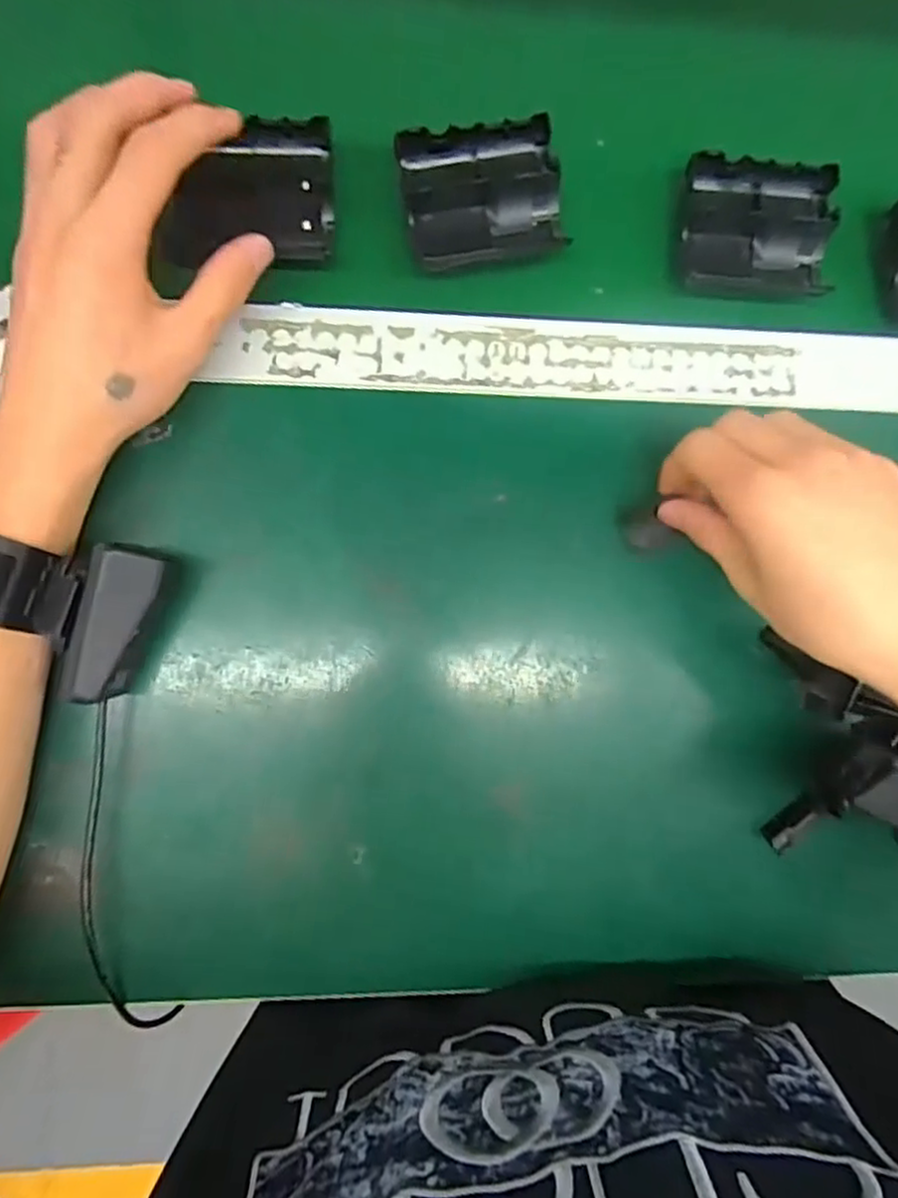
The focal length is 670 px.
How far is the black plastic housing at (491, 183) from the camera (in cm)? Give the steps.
Endpoints: (402, 204), (560, 179)
True size ≈ 8.2 cm
Apparent size = √((560 − 402)² + (204 − 179)²) = 160 px
Distance = focal length × true size / apparent size = 670 × 8.2 / 160 = 34.3 cm
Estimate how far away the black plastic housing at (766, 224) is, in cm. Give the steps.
Endpoints: (676, 224), (838, 224)
True size ≈ 8.5 cm
Apparent size = 838 − 676 = 162 px
Distance = focal length × true size / apparent size = 670 × 8.5 / 162 = 35.2 cm
